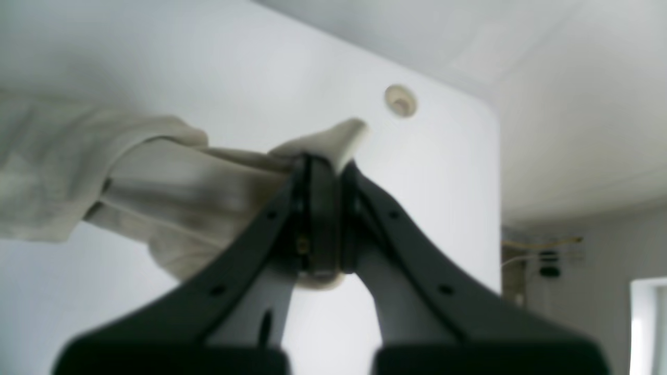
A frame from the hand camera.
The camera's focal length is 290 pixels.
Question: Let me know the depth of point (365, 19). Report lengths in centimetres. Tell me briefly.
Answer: Somewhere near 49.6 centimeters.

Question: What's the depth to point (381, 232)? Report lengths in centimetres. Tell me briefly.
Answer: About 7.9 centimeters from the camera.

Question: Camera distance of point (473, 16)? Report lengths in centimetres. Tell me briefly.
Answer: Its depth is about 46.4 centimeters.

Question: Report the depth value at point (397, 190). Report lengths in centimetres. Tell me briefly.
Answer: 44.8 centimeters.

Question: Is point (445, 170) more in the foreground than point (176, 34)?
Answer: nope

